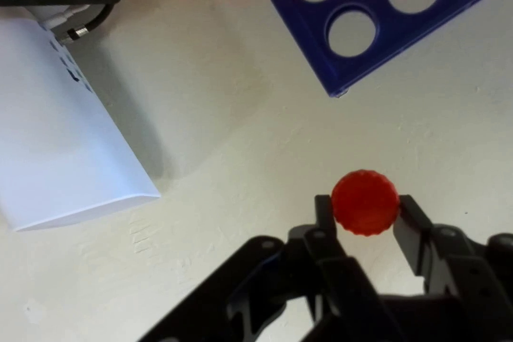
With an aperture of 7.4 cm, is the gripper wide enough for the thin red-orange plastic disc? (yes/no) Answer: yes
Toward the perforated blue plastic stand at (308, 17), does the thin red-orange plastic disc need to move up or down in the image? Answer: up
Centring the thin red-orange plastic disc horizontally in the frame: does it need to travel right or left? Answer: left
